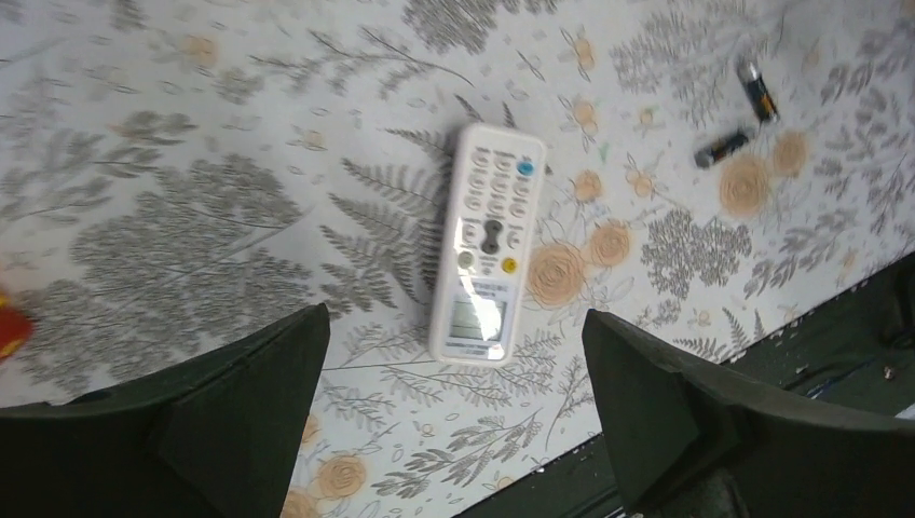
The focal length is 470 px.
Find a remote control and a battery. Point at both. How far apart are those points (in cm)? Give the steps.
Remote control: pixel (500, 157), depth ≈ 24.5 cm
Battery: pixel (748, 70), depth ≈ 29.8 cm
Offset across the image ≈ 18.0 cm
Depth offset = 29.8 - 24.5 = 5.3 cm
Total distance = sqrt(offset across the image^2 + depth offset^2) = sqrt(18.0^2 + 5.3^2) = 18.8 cm
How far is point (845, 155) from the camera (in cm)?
32.5
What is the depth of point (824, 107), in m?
0.315
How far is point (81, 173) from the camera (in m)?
0.222
